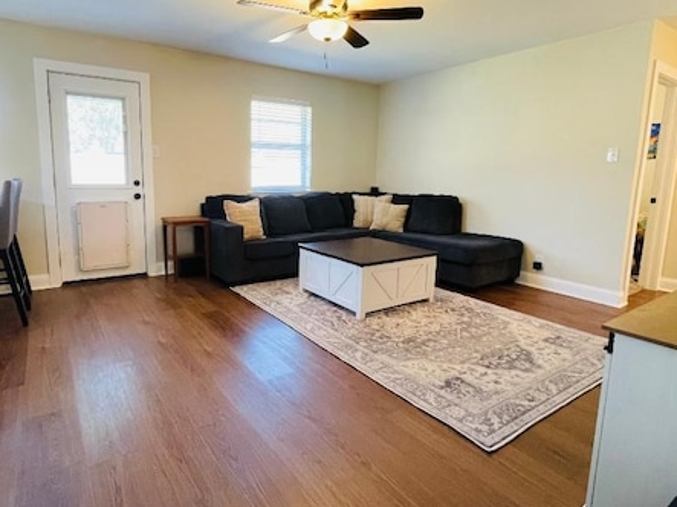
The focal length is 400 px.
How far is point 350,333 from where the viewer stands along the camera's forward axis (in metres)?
2.96

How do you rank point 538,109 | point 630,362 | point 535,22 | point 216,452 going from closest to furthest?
1. point 630,362
2. point 216,452
3. point 535,22
4. point 538,109

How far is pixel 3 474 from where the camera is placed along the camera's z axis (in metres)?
1.48

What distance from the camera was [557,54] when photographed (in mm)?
4005

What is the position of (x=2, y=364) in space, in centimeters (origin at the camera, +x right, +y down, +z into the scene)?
(-203, 67, 226)

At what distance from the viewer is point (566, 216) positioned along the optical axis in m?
4.15

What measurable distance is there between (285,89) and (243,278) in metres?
2.56

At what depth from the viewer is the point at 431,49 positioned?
4173 mm

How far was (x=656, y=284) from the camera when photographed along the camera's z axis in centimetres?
454

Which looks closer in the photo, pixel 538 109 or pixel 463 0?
pixel 463 0

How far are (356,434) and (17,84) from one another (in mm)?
4054

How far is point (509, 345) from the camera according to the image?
2866mm

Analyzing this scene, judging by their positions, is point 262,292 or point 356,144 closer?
point 262,292

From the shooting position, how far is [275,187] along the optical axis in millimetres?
5188

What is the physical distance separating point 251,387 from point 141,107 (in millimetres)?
3258

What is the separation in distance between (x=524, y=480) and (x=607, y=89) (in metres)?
3.54

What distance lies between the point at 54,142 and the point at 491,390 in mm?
4163

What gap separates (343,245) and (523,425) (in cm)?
218

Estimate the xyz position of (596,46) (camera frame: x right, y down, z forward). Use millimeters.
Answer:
(2306, -1884, 3754)

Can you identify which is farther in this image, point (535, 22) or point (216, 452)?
point (535, 22)

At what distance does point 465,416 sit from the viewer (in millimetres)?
2053

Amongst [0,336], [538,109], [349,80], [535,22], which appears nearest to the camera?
[0,336]

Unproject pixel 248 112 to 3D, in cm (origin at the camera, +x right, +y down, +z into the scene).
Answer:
(-111, -173, 468)
